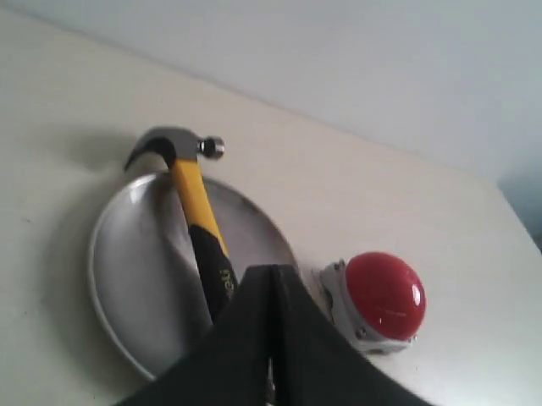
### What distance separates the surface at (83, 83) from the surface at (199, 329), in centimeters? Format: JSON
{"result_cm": 26.8}

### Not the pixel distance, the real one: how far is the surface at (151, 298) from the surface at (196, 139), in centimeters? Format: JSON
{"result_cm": 16.3}

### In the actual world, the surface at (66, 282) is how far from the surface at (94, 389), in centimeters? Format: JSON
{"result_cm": 7.5}

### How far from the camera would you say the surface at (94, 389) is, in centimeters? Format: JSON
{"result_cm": 26.8}

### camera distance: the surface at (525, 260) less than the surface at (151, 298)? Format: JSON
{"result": false}

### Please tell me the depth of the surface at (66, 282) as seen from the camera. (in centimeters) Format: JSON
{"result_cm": 29.7}

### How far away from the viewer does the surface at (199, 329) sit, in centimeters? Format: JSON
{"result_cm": 33.2}

